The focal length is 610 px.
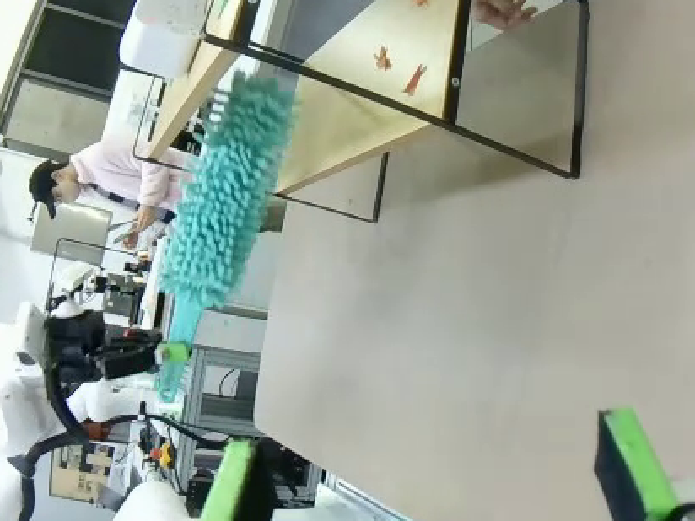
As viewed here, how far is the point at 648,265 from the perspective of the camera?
1.468 ft

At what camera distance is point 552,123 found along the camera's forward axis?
0.59 m

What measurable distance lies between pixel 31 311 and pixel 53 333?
4.0 centimetres

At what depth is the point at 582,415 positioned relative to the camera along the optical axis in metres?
0.48

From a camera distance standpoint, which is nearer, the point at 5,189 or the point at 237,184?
the point at 237,184

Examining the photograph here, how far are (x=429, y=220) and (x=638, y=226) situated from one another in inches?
12.98

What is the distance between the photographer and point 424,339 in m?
0.72

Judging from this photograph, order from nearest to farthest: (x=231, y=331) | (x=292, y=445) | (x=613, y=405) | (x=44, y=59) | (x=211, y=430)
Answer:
(x=613, y=405) → (x=292, y=445) → (x=211, y=430) → (x=231, y=331) → (x=44, y=59)

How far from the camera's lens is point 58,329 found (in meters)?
0.70

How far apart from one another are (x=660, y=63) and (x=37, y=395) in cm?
80.5

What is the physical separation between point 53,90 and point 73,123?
40.5cm

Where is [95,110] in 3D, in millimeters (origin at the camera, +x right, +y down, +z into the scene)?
(-2530, -1463, 5551)

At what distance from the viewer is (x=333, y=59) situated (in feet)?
2.39

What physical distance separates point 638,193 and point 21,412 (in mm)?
746

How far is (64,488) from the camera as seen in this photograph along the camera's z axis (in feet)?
9.65

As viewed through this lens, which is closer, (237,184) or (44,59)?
(237,184)

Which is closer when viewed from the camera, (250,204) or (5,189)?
(250,204)

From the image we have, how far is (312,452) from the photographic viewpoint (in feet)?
3.06

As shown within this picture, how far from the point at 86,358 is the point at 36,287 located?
5411 mm

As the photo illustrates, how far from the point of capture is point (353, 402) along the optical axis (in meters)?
0.85

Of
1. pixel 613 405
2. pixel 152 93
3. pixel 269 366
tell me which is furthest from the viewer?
pixel 152 93

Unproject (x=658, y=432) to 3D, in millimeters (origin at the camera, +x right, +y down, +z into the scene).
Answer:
(234, 133, 405)

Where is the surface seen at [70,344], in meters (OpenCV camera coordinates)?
(-0.349, 0.105, 0.701)
